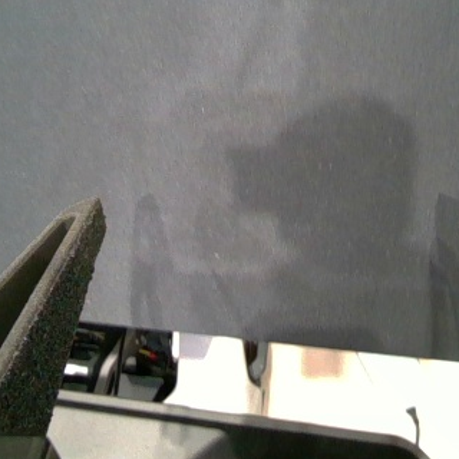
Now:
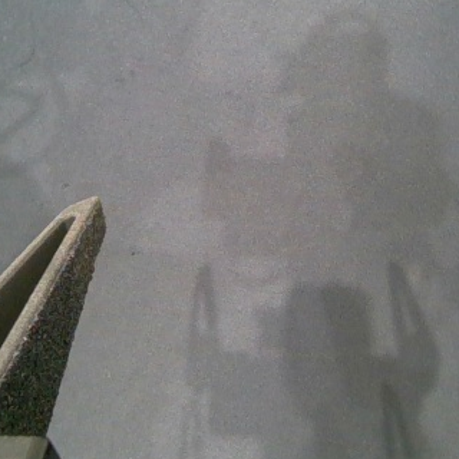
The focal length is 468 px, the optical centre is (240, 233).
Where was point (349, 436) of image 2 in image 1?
[394, 252]
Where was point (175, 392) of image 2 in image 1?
[128, 196]
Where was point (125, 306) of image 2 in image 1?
[37, 64]
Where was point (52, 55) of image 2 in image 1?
out of view
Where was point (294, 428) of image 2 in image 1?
[311, 242]
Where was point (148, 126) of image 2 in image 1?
out of view
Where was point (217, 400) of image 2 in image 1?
[191, 206]
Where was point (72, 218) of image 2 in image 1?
on the gripper
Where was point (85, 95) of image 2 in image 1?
out of view
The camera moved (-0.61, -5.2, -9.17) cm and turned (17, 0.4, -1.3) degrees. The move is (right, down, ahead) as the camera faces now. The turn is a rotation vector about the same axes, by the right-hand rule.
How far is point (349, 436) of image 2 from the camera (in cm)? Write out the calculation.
Match in image 1: (394, 252)
Lens distortion: small
Corrected for the turn = (394, 252) rotated by (-17, -0.4, 1.3) degrees = (397, 401)
Disparity in x = 397 - 349 = 48 px
Pixels from centre = 397 - 240 = 157 px
Depth = (focal length * move right - pixels from centre * move ahead) / disparity = (468 * (-0.61) - 157 * (-9.17)) / 48 = (-285.48 - (-1439.69)) / 48 = 1154.21 / 48 = 24.0 cm
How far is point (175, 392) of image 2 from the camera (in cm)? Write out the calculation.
Match in image 1: (128, 196)
Lens distortion: small
Corrected for the turn = (128, 196) rotated by (-17, -0.4, 1.3) degrees = (121, 334)
Disparity in y = 334 - 392 = -58 px
Pixels from centre = 334 - 233 = 101 px
Depth = (focal length * move down - pixels from centre * move ahead) / disparity = (468 * (-5.2) - 101 * (-9.17)) / (-58) = (-2433.6 - (-926.17)) / (-58) = -1507.43 / (-58) = 26.0 cm
